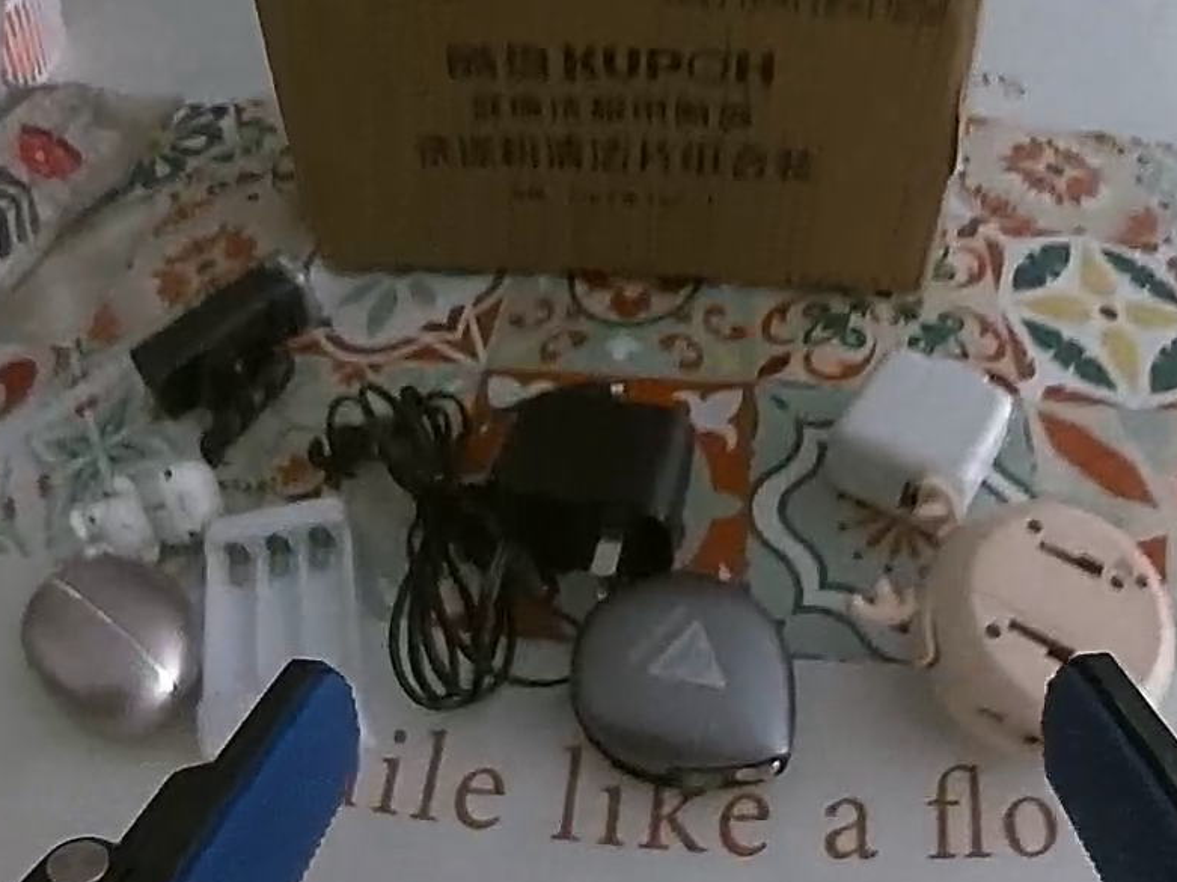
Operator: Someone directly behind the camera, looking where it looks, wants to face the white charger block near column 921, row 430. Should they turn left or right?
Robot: right
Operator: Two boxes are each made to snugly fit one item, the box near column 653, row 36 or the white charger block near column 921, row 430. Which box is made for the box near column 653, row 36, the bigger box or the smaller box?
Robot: the bigger box
